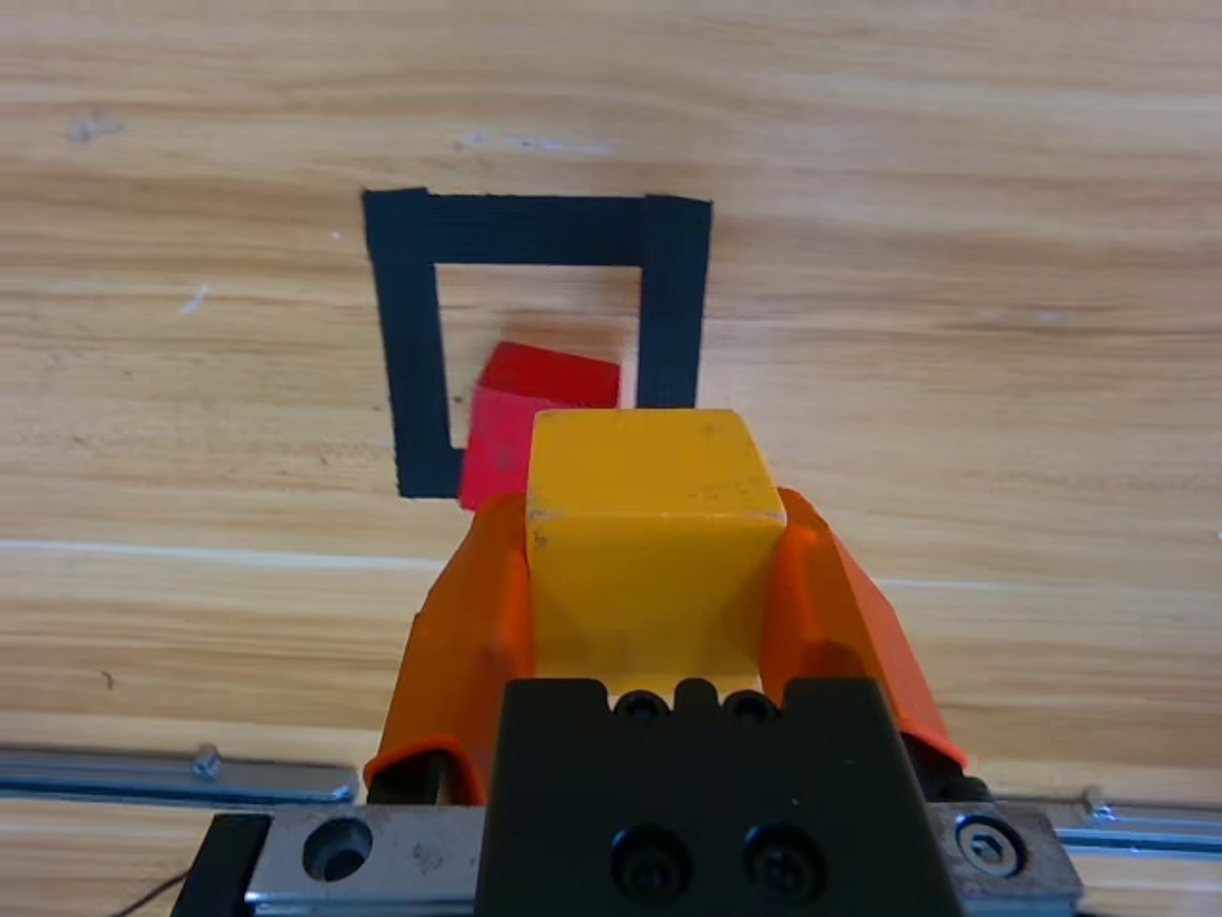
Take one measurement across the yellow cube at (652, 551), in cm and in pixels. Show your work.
Physical size ≈ 4.0 cm
Edge pixels: (527, 551), (772, 551)
Size in the image = 772 - 527 = 245 px
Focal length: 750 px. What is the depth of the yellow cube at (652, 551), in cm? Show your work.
Distance = focal length * physical size / size in the image = 750 * 4.0 / 245 = 12.2 cm
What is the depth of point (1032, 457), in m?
0.249
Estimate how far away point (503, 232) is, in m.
0.222
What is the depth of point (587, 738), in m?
0.075
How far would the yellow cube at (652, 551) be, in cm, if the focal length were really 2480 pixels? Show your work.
Distance = focal length * physical size / size in the image = 2480 * 4.0 / 245 = 40.5 cm
